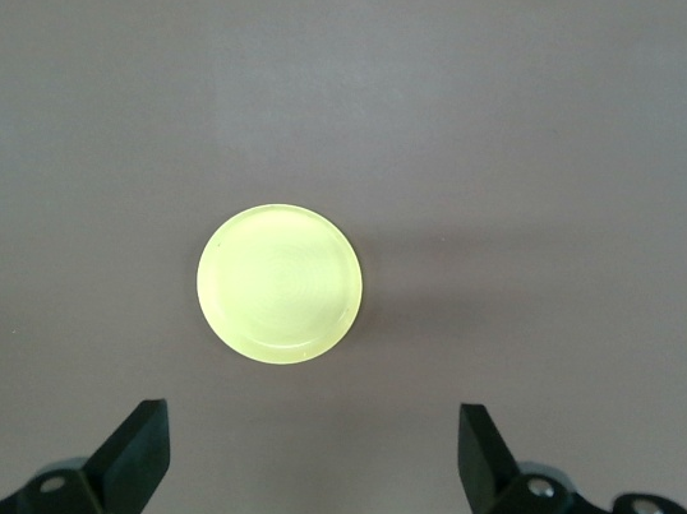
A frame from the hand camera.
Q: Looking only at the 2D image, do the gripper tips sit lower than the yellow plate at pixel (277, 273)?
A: Yes.
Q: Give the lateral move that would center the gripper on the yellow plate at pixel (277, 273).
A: Looks like 69 millimetres to the left.
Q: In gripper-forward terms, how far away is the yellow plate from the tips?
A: About 403 millimetres, forward only.
